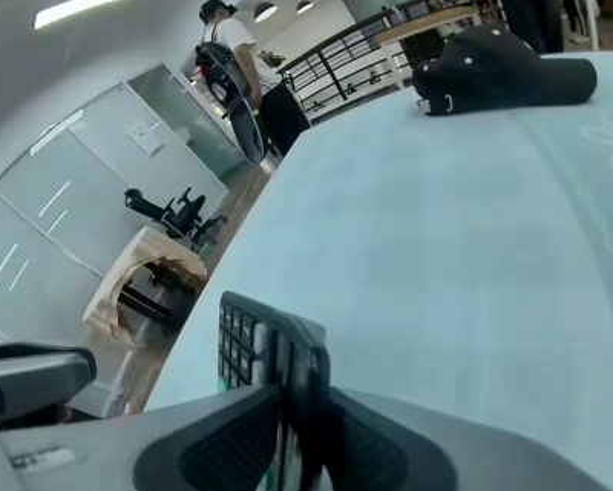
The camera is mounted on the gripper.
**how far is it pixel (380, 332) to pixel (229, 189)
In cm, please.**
398.5 centimeters

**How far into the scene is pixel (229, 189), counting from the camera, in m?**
3.762 meters

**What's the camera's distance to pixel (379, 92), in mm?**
2820 millimeters

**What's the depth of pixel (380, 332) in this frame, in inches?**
6.3 inches

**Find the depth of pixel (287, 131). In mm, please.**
1605 millimeters

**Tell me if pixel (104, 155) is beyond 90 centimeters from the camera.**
Yep

